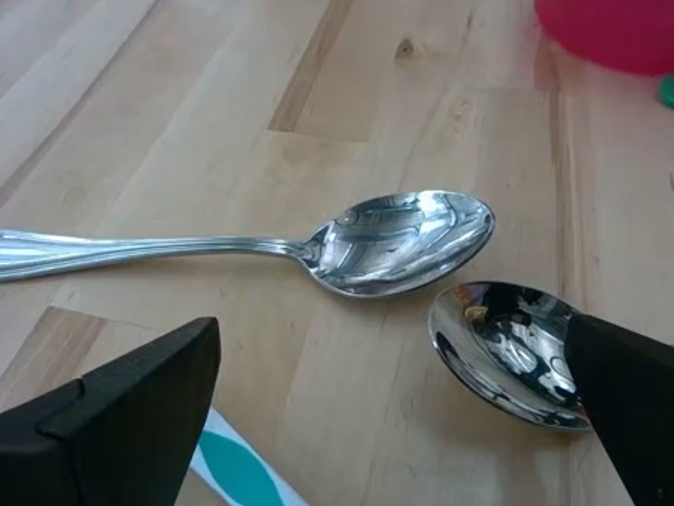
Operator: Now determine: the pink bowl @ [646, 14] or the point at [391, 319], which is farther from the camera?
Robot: The pink bowl @ [646, 14].
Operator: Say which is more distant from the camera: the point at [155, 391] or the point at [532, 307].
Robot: The point at [532, 307].
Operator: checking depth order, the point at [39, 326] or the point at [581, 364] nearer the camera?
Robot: The point at [581, 364].
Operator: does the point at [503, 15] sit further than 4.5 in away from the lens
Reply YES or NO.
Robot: YES.
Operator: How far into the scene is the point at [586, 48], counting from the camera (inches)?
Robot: 8.5 in.
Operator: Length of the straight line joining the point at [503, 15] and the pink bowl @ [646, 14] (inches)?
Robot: 3.0 in.
